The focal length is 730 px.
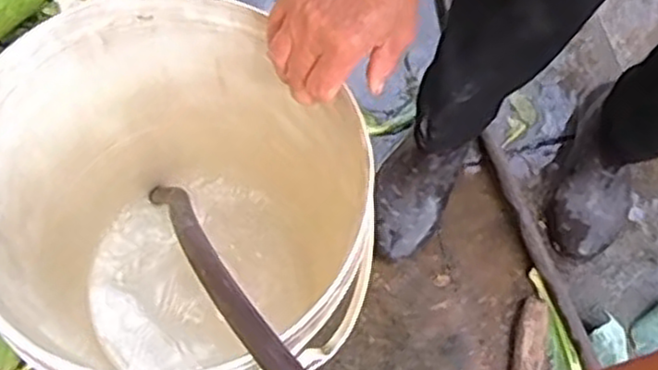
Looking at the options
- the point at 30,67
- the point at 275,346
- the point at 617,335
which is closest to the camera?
the point at 275,346

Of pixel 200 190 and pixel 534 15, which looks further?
pixel 200 190

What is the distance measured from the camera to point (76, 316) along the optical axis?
2.650 feet

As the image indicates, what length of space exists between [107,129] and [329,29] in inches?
12.95

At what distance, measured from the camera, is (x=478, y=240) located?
0.909 m

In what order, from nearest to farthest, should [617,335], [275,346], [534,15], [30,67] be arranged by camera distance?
[275,346], [30,67], [534,15], [617,335]

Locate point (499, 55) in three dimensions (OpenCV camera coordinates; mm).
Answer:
(162, -124, 695)

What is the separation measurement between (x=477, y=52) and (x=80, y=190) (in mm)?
420

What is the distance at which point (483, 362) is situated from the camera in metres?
0.856

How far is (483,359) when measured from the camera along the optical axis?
2.813 feet

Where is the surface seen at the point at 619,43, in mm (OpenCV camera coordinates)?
(411, -201, 1030)

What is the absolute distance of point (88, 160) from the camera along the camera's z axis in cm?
73.3

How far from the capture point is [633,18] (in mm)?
1021

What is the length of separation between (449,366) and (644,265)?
0.278 m

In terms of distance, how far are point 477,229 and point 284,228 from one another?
239 mm

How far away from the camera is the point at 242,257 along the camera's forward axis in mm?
881

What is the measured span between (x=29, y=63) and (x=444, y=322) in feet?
1.778

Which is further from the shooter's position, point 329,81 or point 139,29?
point 139,29

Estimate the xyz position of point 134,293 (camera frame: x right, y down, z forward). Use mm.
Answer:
(-221, 124, 843)

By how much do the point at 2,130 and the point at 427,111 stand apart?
0.421 meters

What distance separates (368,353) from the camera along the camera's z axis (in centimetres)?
85.4

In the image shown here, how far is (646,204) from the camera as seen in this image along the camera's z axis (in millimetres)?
943

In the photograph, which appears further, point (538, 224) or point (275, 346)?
point (538, 224)
